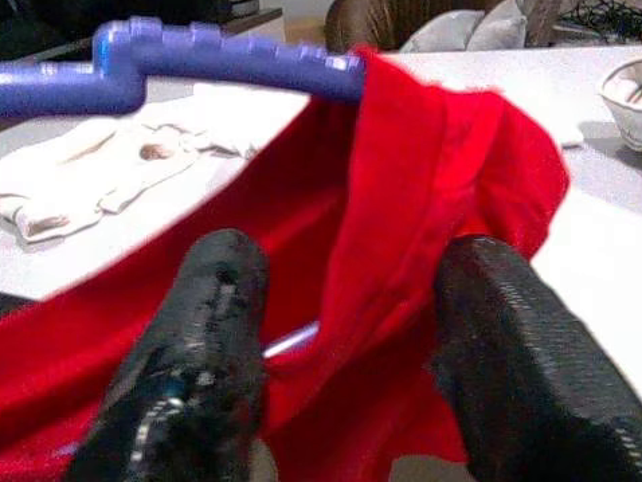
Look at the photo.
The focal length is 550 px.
Checking the surface at 199,356 against the surface at 387,241, the one with less depth is the surface at 199,356.
The surface at 379,251 lies at roughly 0.09 metres from the camera.
Seen from the camera, the surface at 251,442 lies at a depth of 0.07 metres.
The depth of the surface at 53,180 is 0.50 metres.
